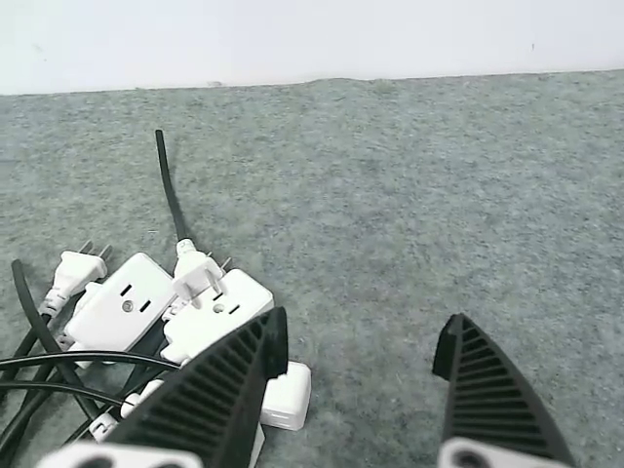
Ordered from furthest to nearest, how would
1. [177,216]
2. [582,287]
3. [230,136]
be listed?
[230,136], [177,216], [582,287]

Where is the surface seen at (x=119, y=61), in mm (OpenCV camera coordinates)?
(-185, -157, 402)

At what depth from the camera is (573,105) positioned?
390mm

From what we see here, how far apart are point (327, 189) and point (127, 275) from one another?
144mm

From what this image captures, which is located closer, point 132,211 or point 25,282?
point 25,282

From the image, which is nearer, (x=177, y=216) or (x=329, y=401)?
(x=329, y=401)

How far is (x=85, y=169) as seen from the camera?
31.4cm

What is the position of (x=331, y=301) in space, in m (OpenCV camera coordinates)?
(0.005, 0.037, 0.240)

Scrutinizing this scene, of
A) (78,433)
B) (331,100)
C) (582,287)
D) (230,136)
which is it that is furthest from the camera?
(331,100)

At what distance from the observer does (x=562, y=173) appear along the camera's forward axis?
0.326 metres

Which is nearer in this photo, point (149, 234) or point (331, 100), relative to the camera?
point (149, 234)

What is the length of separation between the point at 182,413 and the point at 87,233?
0.722 feet

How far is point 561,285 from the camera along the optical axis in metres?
0.253

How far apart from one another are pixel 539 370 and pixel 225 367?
0.578 feet

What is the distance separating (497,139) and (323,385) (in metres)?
0.251

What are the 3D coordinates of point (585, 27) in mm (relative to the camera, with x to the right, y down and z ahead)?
(249, -196, 415)

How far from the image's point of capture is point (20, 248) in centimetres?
25.9

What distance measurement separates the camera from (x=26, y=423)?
189mm

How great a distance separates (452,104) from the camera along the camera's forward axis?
391mm

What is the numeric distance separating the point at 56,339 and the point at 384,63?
35.5 cm

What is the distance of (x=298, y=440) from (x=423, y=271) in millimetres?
117

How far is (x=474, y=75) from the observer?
1.407 ft

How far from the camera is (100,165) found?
1.043 ft
